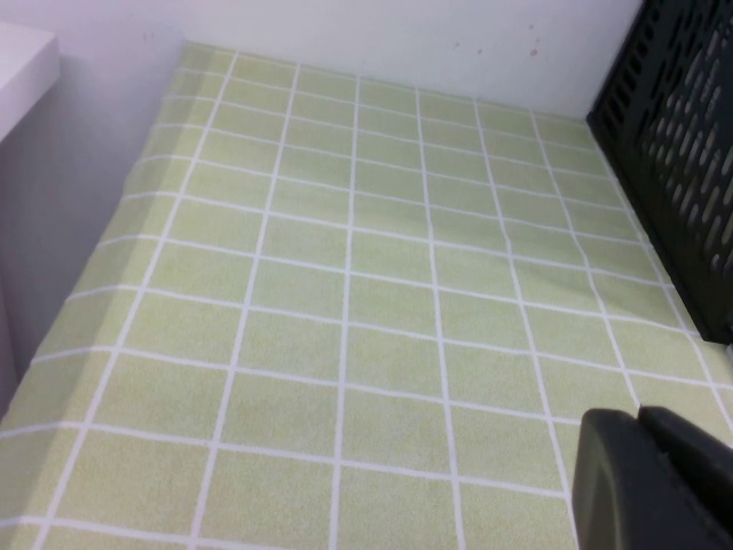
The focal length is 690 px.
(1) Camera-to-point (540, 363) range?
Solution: 345 millimeters.
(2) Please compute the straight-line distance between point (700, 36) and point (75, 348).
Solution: 413 millimeters.
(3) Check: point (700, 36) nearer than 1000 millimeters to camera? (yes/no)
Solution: Yes.
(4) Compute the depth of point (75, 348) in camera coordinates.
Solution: 295 millimeters.
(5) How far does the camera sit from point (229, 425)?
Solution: 276 millimeters.
